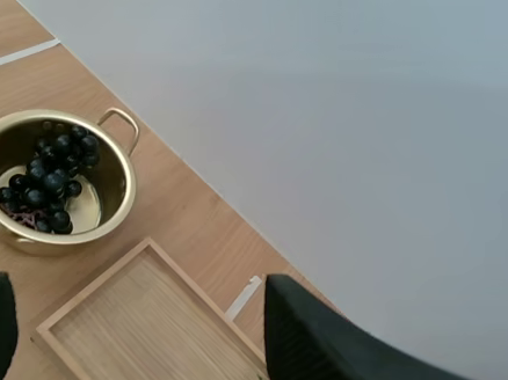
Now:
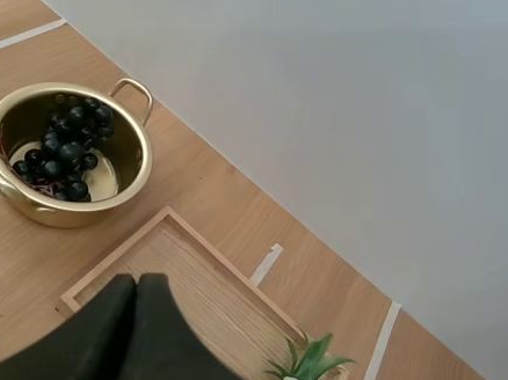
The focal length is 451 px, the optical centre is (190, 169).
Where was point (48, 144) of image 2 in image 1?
[33, 171]
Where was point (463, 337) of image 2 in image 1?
hidden
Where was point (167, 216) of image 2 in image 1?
[148, 246]
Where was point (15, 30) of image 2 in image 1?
[8, 50]
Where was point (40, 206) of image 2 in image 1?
[20, 237]
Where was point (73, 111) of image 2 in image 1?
[60, 139]
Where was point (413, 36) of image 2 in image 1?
[395, 87]
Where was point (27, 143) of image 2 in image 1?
[12, 167]
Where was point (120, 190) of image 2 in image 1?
[102, 220]
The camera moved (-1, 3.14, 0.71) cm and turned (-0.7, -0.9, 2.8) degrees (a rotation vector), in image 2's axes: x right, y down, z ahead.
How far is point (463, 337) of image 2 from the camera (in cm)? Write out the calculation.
In image 1: hidden, so can't triangulate
Estimated depth: about 54.5 cm
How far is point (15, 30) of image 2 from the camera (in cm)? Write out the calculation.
In image 1: (8, 50)
Lens distortion: small
Without the rotation = (8, 50) rotated by (0.7, 0.9, -2.8) degrees = (10, 54)
Shift in y = 54 - 30 = 24 px
Pixels from centre = 54 - 169 = -115 px
Depth = (focal length * move down - pixels from centre * move ahead) / shift = (451 * 3.14 - (-115) * 0.71) / 24 = (1416.14 - (-81.65)) / 24 = 1497.79 / 24 = 62.4 cm
